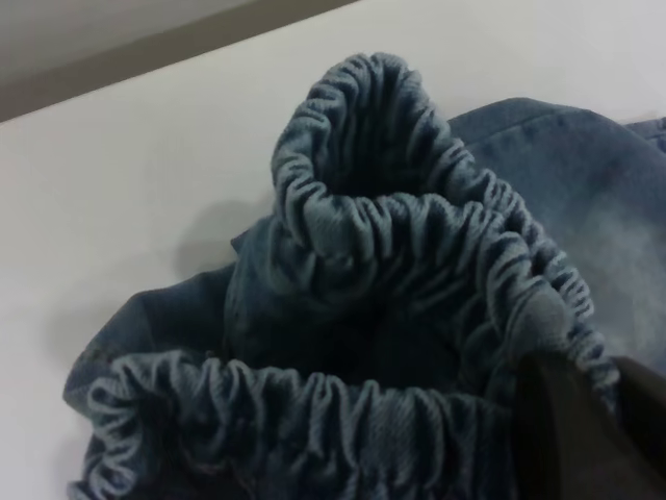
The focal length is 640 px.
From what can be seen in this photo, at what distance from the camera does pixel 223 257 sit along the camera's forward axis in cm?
32.5

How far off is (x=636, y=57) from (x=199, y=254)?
0.314 metres

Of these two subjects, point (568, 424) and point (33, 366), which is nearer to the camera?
point (568, 424)

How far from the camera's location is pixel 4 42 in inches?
13.35

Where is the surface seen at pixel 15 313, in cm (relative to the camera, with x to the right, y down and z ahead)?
(-14.8, 2.5, 29.4)

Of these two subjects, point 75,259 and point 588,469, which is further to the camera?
point 75,259

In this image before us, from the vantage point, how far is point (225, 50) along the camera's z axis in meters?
0.350

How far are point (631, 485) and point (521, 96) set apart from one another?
0.348 m

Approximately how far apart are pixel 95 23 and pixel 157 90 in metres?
0.059

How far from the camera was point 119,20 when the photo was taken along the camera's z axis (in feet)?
1.166

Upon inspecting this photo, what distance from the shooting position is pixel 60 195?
31.0 centimetres

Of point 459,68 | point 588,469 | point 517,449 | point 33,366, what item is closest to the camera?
point 588,469

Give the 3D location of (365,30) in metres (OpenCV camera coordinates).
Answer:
(0.015, -0.133, 0.375)

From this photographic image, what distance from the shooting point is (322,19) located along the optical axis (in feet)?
1.213

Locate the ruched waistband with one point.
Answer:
(416,250)

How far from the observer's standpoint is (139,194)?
32.0 cm

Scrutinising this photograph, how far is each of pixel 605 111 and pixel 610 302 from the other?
0.147m

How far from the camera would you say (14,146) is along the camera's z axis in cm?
30.9
